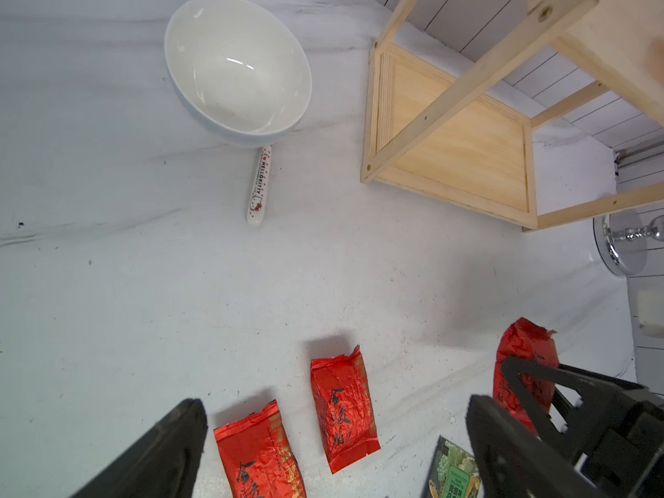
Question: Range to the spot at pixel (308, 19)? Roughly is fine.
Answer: about 35 centimetres

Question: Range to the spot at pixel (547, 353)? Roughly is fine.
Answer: about 25 centimetres

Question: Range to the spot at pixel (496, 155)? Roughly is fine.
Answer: about 42 centimetres

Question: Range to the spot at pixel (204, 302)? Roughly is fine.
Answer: about 25 centimetres

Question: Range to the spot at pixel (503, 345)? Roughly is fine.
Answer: about 26 centimetres

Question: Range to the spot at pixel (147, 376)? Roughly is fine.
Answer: about 23 centimetres

